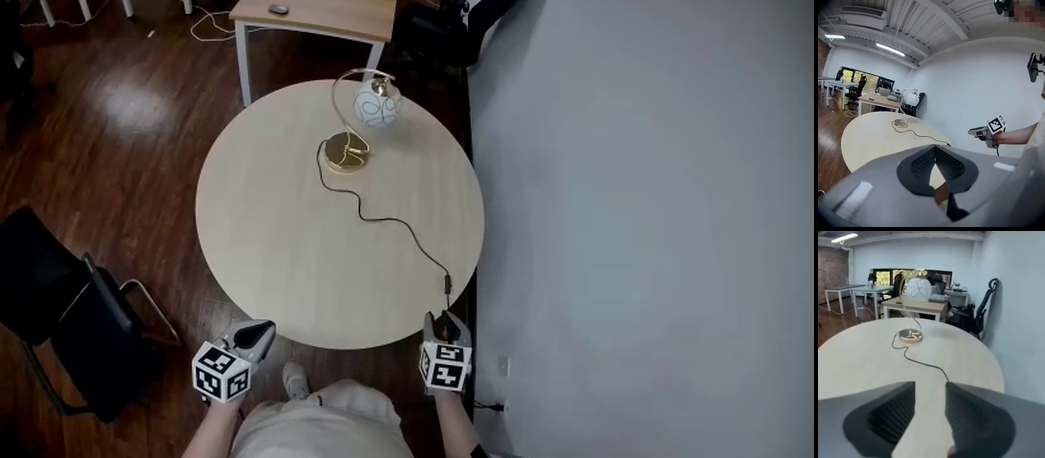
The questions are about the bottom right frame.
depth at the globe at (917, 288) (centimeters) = 54.0
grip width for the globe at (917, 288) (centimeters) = 11.8
